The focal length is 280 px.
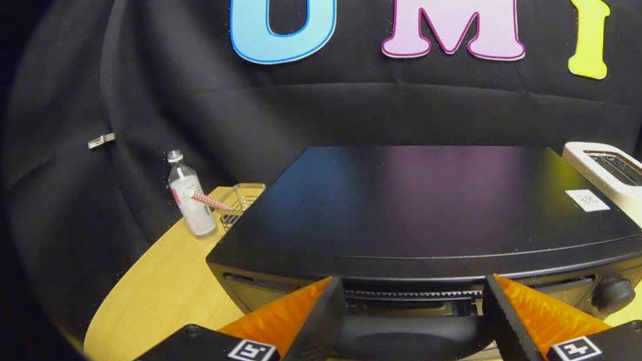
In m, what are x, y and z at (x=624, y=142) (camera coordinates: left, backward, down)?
(-0.942, -0.510, -0.137)

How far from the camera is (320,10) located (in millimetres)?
566

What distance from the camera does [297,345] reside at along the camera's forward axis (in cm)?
8.6

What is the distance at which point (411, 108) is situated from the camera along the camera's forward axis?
63.3 centimetres

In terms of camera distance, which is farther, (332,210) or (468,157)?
(468,157)

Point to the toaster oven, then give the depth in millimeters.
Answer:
[430, 210], 196 millimeters

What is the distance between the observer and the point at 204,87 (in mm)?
694

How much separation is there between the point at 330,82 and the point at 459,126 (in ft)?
1.124

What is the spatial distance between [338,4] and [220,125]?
460mm

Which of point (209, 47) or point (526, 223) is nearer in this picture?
point (526, 223)

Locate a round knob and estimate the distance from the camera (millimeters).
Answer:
[614,292], 101 millimeters

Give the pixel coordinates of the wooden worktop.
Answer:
(151,297)

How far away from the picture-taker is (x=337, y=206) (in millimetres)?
224

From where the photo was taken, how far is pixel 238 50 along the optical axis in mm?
643

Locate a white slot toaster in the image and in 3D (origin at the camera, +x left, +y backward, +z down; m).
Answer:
(621, 179), at (-0.397, -0.224, 0.005)

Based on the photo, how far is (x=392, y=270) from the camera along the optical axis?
149 millimetres

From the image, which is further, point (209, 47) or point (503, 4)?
point (209, 47)

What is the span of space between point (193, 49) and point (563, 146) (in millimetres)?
1086

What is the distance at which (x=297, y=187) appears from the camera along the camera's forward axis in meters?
0.265

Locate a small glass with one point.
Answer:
(237, 203)

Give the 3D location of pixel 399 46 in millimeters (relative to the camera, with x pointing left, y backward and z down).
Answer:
(-161, -572, -355)

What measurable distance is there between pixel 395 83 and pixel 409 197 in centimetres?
49.1

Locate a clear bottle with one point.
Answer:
(183,193)
